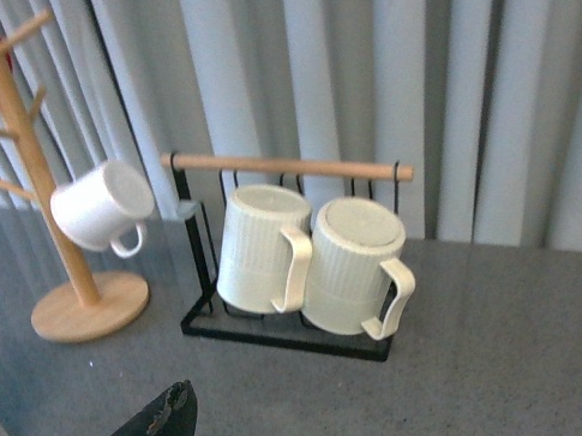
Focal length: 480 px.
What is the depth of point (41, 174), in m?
0.458
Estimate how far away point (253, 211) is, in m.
0.399
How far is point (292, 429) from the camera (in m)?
0.409
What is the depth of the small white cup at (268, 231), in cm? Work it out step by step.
Real size: about 11.9 cm
Endpoints: (258, 313), (274, 186)
Size in pixels = sqrt((274 - 258)^2 + (313 - 186)^2) = 128 px
Distance from the camera = focal length * real size / size in pixels = 480 * 11.9 / 128 = 44.6 cm
